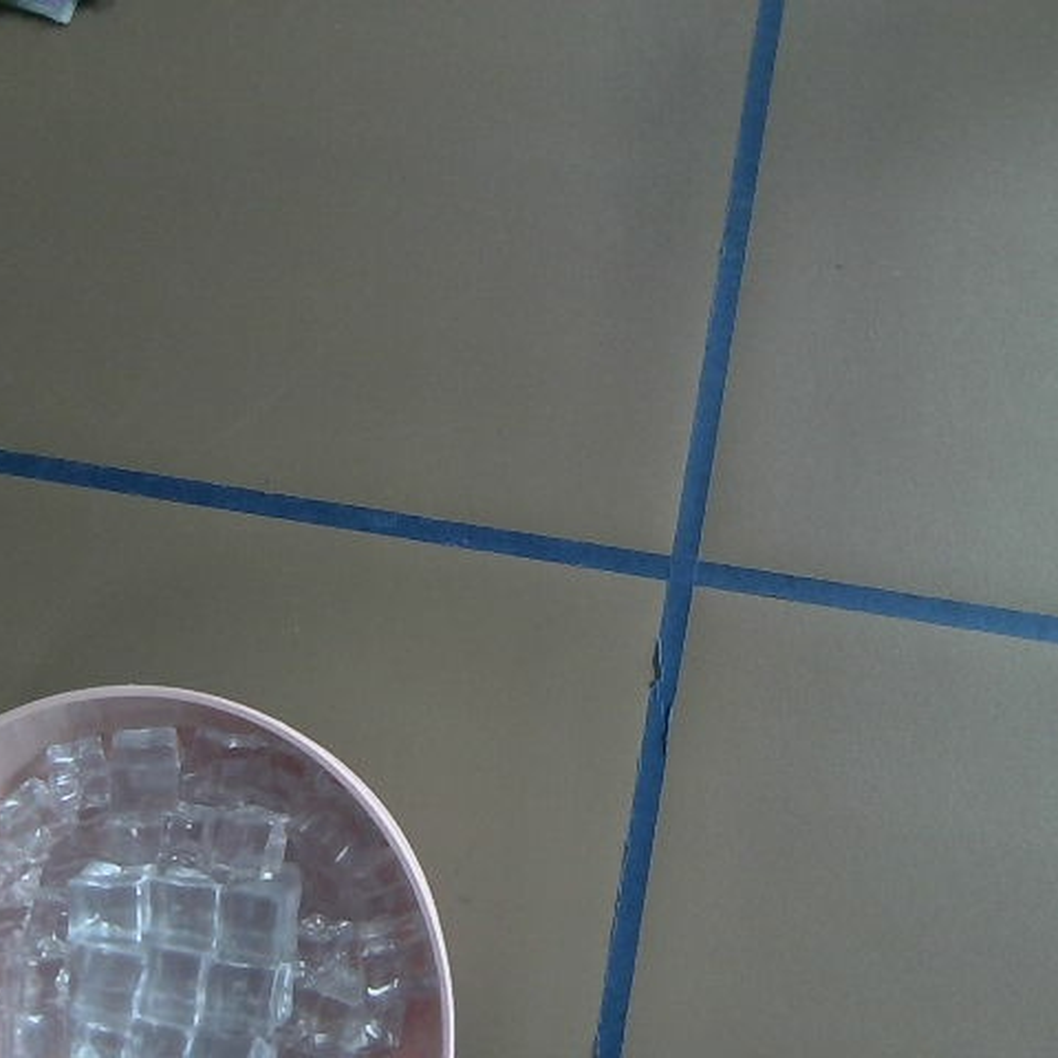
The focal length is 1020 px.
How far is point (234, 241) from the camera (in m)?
0.43
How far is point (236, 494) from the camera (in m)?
0.42
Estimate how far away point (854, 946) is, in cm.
38.4
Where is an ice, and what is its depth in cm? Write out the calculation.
Pixel: (144, 761)
Endpoints: (145, 730), (145, 810)
Size in pixels = 810 - 730 = 80 px
Real size: about 2.7 cm
Distance from the camera = focal length * real size / size in pixels = 1020 * 2.7 / 80 = 34.4 cm
